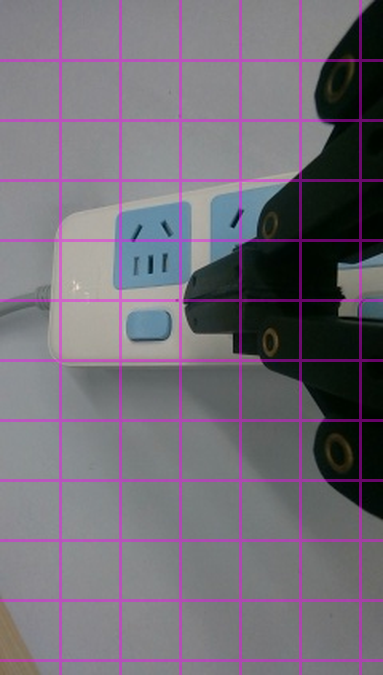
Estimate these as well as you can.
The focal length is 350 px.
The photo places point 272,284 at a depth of 3.1 inches.
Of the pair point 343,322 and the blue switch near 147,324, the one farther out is the blue switch near 147,324.
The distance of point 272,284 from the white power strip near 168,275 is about 2.6 inches.
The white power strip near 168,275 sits 5.4 inches from the camera.
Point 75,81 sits 8.2 inches from the camera.
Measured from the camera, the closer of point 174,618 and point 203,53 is point 174,618.
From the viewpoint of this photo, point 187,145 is 6.9 inches away.
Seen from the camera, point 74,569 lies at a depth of 6.5 inches.
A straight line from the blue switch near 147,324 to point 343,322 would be 3.6 inches long.
